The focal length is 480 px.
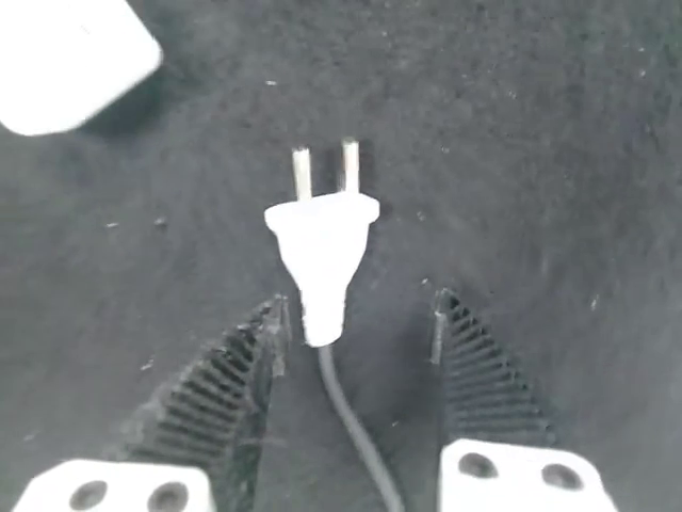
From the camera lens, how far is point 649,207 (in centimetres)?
13.2

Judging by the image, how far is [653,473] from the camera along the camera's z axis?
16.0cm

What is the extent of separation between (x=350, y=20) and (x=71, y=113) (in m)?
0.062

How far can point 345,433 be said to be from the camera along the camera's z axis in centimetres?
13.8

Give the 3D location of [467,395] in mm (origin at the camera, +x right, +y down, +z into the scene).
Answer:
(25, 28, 92)

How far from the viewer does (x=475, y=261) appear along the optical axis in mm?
129

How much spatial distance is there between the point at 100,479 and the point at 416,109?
3.81 inches

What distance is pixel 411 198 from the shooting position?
4.78 inches

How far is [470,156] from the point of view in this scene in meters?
0.121

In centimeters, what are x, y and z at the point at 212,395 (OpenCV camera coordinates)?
(-2.3, 2.8, 9.2)

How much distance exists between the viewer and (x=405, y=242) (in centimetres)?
12.5

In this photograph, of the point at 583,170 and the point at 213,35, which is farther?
the point at 583,170

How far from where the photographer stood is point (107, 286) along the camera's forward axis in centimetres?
11.8

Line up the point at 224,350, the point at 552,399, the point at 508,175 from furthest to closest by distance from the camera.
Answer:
the point at 552,399
the point at 508,175
the point at 224,350

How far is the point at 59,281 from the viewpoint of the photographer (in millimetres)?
116

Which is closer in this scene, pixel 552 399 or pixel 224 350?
pixel 224 350

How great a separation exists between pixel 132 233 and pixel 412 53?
0.255ft

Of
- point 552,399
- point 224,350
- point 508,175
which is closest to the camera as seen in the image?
point 224,350

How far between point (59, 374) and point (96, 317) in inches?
0.73

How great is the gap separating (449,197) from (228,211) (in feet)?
0.181

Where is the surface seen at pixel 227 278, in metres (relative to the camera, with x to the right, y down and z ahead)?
(-0.027, 0.008, 0.121)

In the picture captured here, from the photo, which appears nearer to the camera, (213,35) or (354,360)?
(213,35)

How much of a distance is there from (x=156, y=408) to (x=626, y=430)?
143mm
